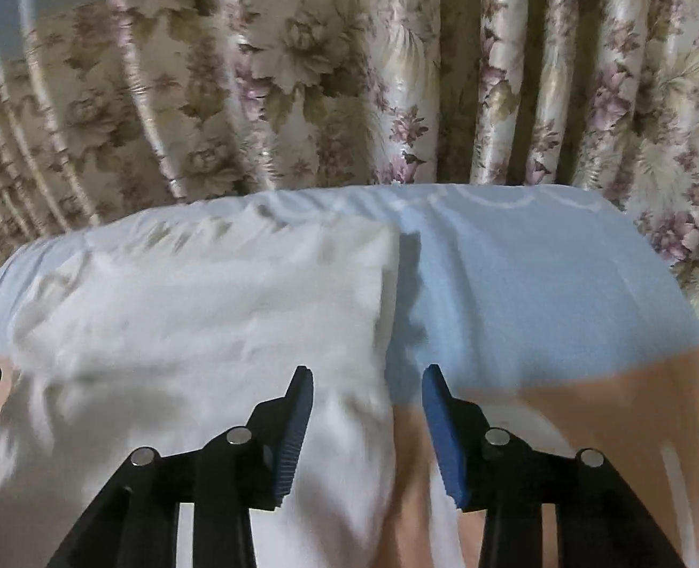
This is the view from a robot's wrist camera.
### Camera distance of pixel 413,269 in inches? Answer in JSON.
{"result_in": 9.7}

### Camera distance of pixel 406,307 in inches? Answer in JSON.
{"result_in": 8.8}

### How much distance lies between pixel 589,411 and pixel 413,269, point to point in inches? Answer in JSON.
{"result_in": 6.4}

